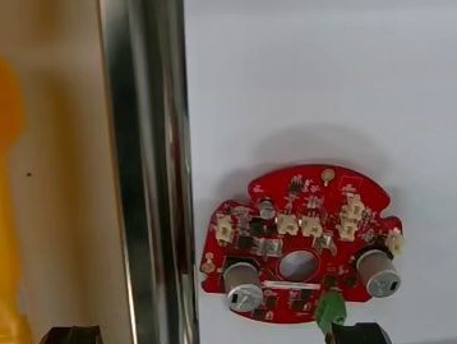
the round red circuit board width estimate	91 millimeters
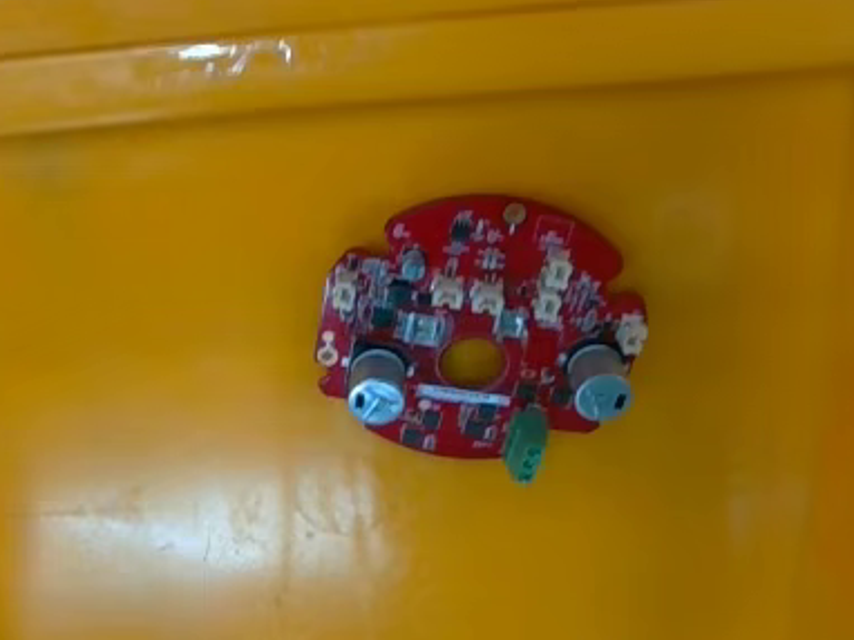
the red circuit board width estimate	88 millimeters
